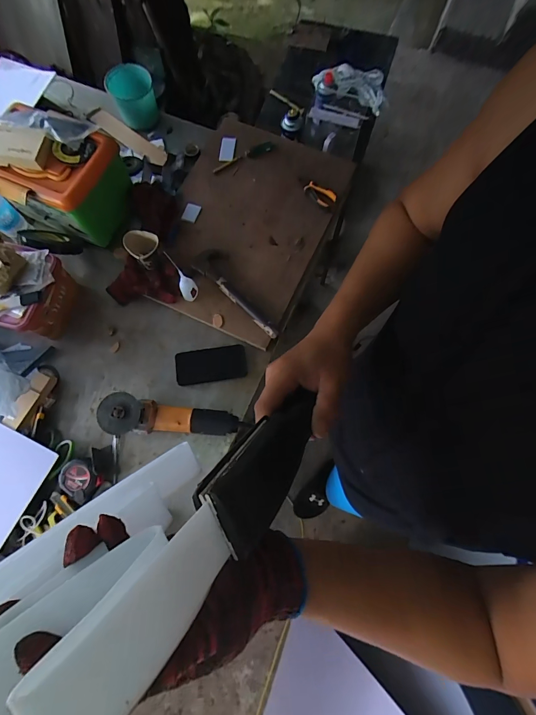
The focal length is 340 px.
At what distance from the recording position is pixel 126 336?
0.851 m

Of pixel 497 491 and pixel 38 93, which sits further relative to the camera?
pixel 38 93

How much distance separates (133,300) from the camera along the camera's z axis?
2.869ft

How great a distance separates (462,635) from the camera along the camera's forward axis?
278mm

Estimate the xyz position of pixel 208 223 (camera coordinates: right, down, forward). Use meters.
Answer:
(-0.158, -0.354, 0.909)

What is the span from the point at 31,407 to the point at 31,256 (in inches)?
13.37

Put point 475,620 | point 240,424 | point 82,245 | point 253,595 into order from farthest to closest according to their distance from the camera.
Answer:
point 82,245
point 240,424
point 475,620
point 253,595

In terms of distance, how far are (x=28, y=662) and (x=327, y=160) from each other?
111.1 cm

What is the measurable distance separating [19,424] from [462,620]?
2.775 feet

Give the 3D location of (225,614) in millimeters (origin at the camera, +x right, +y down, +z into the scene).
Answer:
(-25, 150, 201)

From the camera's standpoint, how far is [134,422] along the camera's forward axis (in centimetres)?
71.5

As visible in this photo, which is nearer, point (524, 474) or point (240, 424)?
point (524, 474)

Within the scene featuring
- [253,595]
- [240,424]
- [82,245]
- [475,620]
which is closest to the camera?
[253,595]

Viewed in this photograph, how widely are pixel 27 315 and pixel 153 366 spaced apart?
0.280 metres

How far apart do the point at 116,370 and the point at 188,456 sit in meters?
0.502

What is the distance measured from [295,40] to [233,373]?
140.5cm

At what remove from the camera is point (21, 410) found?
0.758 metres

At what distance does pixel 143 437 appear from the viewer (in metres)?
0.787

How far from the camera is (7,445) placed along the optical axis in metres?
0.730

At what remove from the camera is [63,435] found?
0.785 m

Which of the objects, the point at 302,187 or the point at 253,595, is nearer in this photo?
the point at 253,595

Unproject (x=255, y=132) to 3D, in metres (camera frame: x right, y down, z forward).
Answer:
(-0.035, -0.656, 1.003)

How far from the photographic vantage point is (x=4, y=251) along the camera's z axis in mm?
711
